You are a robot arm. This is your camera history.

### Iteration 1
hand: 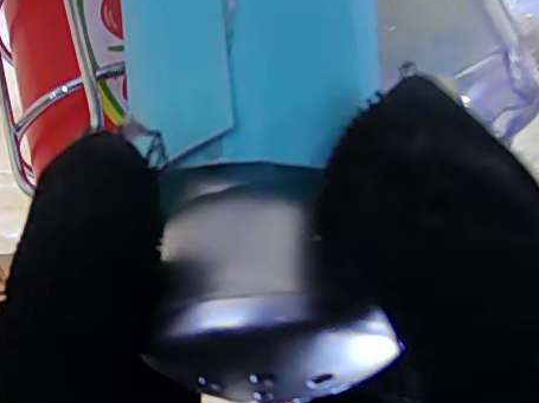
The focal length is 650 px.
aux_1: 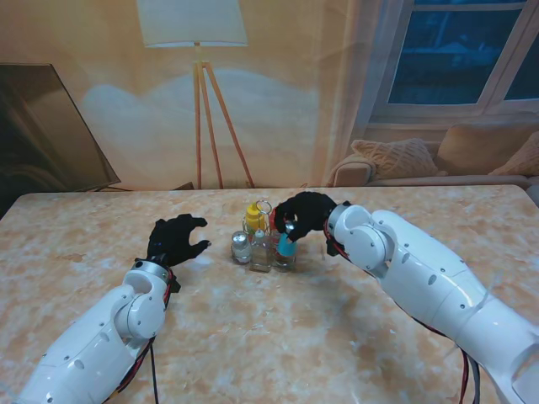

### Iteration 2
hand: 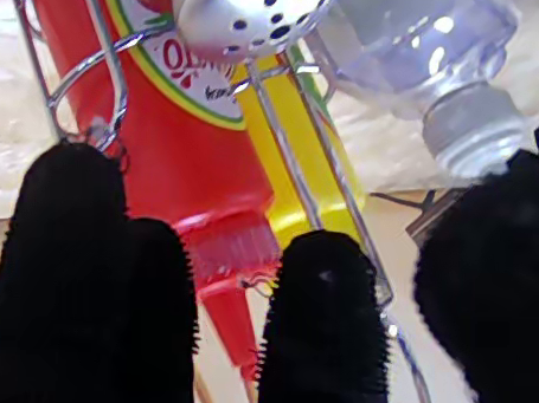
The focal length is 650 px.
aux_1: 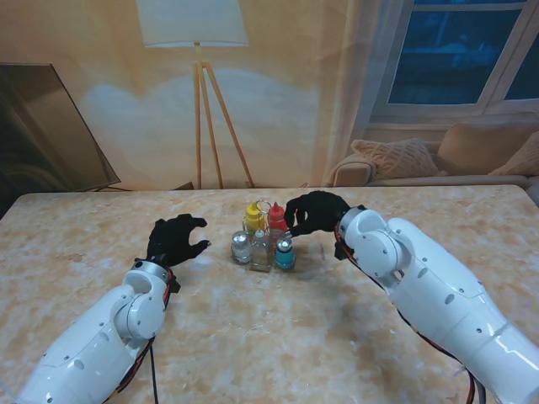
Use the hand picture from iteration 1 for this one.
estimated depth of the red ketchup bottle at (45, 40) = 16.1 cm
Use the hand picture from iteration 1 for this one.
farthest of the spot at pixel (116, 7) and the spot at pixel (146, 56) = the spot at pixel (116, 7)
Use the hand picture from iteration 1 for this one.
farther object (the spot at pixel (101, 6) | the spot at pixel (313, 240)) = the spot at pixel (101, 6)
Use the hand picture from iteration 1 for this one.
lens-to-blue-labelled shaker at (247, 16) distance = 10.1 cm
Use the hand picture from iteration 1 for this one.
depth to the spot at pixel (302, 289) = 8.4 cm
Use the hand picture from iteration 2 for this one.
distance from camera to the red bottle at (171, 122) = 17.8 cm
